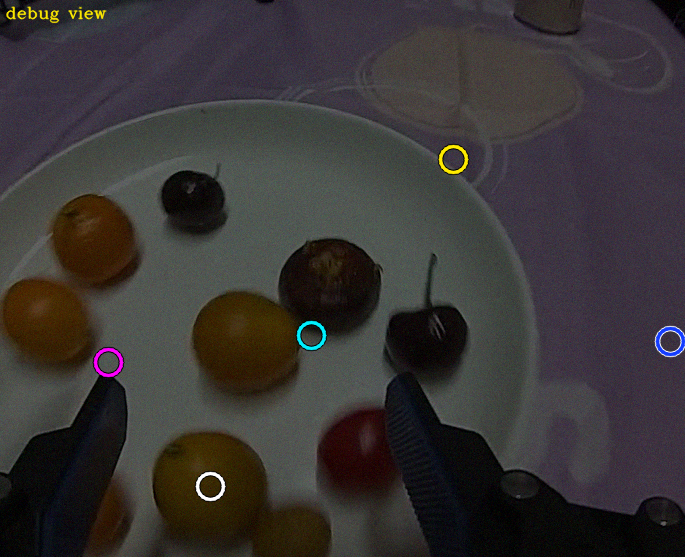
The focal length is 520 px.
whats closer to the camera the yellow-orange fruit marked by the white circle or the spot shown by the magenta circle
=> the yellow-orange fruit marked by the white circle
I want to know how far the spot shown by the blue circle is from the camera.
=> 8.1 in
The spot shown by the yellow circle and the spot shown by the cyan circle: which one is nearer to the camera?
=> the spot shown by the cyan circle
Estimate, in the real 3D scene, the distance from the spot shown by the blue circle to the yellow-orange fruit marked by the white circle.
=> 8.0 in
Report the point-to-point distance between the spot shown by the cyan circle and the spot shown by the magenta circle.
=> 3.4 in
